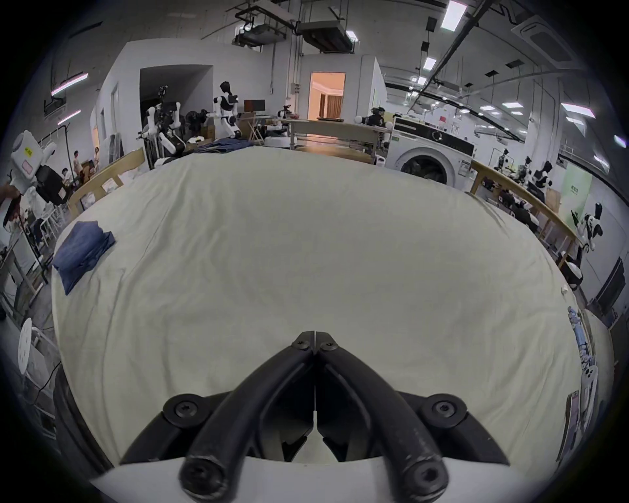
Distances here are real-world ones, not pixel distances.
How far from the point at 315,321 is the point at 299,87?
270.39 inches

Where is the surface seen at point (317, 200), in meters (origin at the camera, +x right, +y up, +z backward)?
(0.008, 0.114, -0.402)

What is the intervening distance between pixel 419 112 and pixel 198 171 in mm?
8052

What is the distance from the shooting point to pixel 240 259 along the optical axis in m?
0.24

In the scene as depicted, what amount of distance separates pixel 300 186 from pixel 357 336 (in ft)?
1.28

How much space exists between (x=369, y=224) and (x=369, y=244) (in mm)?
64

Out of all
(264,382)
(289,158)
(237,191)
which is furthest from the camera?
(289,158)

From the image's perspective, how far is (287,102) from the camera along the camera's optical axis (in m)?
4.49

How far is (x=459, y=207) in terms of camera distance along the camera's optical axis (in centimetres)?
49.2

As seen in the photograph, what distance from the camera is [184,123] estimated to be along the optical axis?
298.6cm

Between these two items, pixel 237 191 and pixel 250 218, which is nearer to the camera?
pixel 250 218

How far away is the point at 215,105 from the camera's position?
94.08 inches

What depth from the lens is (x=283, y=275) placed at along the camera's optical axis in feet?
0.75

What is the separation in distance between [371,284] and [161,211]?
0.46 m

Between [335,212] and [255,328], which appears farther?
[335,212]

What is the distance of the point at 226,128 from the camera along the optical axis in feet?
9.22

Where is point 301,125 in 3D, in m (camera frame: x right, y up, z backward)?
(-0.105, 1.029, -1.296)

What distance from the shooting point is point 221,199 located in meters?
0.38

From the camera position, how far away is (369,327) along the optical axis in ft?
0.60

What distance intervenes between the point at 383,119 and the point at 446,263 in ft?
8.76

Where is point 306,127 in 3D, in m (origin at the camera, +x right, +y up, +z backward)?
(-0.064, 1.000, -1.289)

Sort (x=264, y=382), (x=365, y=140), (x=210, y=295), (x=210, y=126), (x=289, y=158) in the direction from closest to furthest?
(x=264, y=382) → (x=210, y=295) → (x=289, y=158) → (x=365, y=140) → (x=210, y=126)

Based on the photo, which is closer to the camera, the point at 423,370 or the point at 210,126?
the point at 423,370
